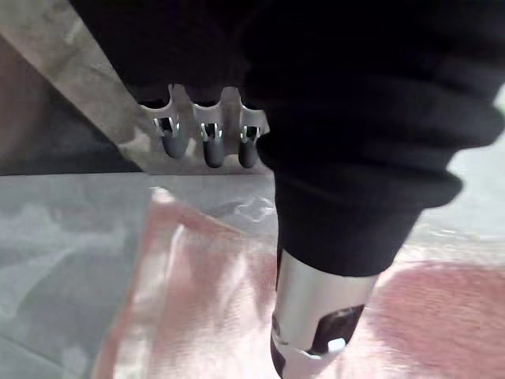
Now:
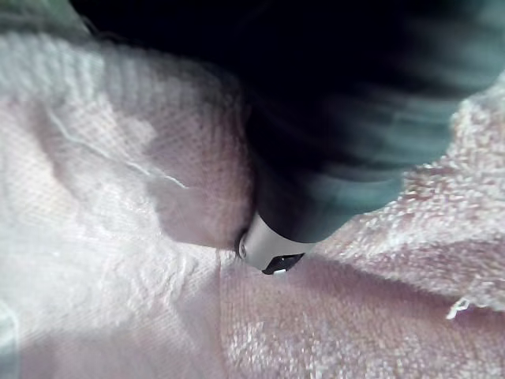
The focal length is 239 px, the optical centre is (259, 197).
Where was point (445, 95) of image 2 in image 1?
on the gripper
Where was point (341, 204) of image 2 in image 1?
moved
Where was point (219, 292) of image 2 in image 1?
out of view
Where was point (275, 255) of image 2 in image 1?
on the gripper
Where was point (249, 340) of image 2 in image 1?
out of view
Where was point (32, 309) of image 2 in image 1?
out of view
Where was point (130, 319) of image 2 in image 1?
out of view
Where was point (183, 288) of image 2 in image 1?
out of view
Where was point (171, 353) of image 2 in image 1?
out of view
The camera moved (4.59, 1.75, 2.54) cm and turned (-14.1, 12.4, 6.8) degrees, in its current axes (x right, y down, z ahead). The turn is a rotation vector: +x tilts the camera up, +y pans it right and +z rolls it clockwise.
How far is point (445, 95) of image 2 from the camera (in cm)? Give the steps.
In image 1: it moves with the camera, so can't triangulate
Depth ≈ 5.4 cm
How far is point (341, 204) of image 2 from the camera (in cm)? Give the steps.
In image 1: it moved, so can't triangulate
Depth ≈ 7.3 cm
